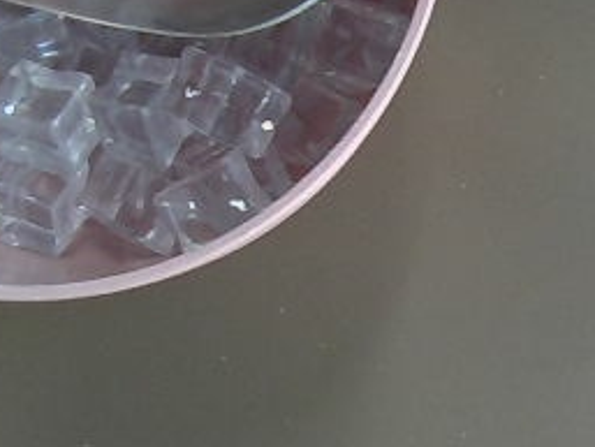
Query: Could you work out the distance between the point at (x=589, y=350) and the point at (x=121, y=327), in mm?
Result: about 151 millimeters
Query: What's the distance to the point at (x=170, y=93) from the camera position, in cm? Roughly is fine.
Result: about 30 centimeters
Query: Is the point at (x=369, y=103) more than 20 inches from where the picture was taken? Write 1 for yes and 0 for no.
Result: 0
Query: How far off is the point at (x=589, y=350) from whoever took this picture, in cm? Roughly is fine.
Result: about 33 centimeters
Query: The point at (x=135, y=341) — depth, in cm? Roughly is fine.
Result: about 35 centimeters
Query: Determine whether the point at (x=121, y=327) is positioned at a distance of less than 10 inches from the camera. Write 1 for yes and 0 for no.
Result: 0
